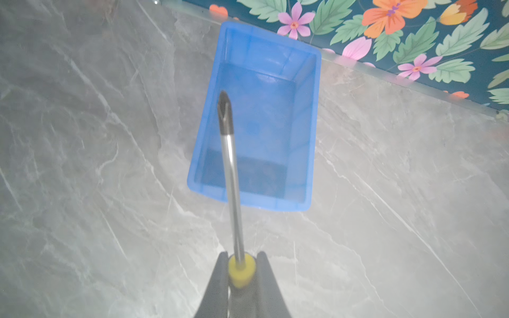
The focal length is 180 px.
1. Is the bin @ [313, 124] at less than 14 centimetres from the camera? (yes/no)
no
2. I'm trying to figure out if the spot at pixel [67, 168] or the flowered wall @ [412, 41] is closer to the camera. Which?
the spot at pixel [67, 168]
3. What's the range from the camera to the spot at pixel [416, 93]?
34.6 centimetres
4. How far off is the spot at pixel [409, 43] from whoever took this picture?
30.8 centimetres
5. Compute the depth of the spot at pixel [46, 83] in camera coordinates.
23.2 centimetres
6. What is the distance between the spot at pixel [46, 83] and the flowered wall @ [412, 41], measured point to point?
56.0 centimetres
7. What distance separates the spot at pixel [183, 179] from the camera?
23.6 centimetres
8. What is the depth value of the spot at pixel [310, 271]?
24.1 centimetres
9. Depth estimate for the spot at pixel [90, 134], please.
22.8 centimetres
